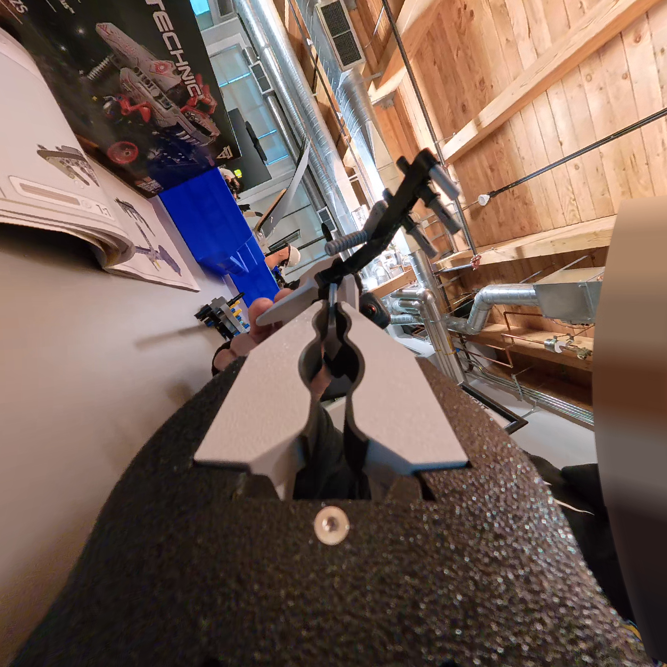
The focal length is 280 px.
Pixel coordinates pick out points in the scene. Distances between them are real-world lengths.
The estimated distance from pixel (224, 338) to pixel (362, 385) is 342 millimetres.
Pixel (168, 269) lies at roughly 309 millimetres from the camera.
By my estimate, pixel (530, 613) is 41 millimetres from the camera.
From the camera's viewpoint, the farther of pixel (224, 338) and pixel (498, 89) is pixel (498, 89).
